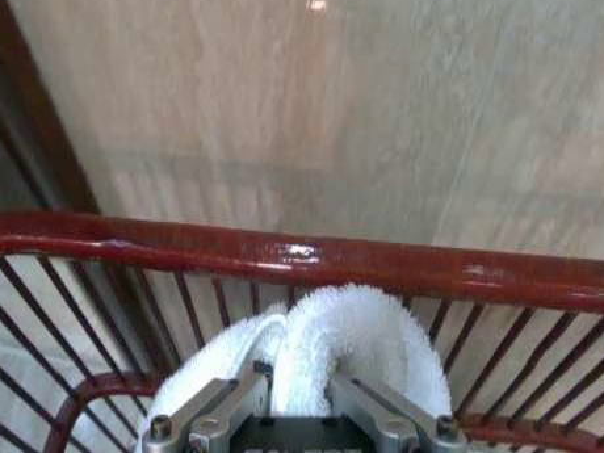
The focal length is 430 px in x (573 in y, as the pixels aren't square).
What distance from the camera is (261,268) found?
20.5cm

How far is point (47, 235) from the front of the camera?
0.205 m

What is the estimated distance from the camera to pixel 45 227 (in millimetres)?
206

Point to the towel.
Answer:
[348,345]

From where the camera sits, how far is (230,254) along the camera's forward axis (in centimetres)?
20.5

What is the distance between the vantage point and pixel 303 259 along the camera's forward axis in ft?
0.673

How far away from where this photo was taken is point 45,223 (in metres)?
0.207
